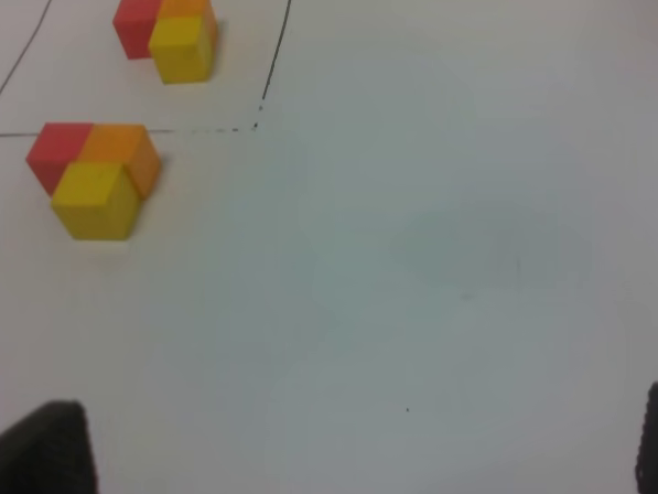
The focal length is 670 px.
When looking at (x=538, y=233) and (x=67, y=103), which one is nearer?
(x=538, y=233)

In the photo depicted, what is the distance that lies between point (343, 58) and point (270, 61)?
6.6 centimetres

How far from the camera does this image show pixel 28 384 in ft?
1.366

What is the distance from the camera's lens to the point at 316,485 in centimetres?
35.9

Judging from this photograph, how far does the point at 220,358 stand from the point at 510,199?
229 millimetres

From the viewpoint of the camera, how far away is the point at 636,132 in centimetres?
50.6

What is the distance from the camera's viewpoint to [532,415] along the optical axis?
0.372 metres

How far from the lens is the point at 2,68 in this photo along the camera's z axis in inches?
25.06

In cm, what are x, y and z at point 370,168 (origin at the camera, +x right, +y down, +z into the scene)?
(3.2, -6.0, 50.9)

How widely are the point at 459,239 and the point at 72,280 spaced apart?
26.6 centimetres

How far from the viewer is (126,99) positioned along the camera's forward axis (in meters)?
0.590

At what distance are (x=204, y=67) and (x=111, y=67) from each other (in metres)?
0.097

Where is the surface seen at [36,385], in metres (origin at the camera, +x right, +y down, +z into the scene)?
(-0.178, 0.085, 0.415)

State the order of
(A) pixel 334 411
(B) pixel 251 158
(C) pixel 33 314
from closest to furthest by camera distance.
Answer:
1. (A) pixel 334 411
2. (C) pixel 33 314
3. (B) pixel 251 158

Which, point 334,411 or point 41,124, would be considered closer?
point 334,411

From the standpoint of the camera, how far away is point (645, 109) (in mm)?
521

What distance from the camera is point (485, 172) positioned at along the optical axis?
49.4 centimetres

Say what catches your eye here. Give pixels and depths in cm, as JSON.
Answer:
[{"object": "template", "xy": [168, 35], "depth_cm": 57.5}, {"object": "yellow block", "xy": [94, 200], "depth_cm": 45.9}]
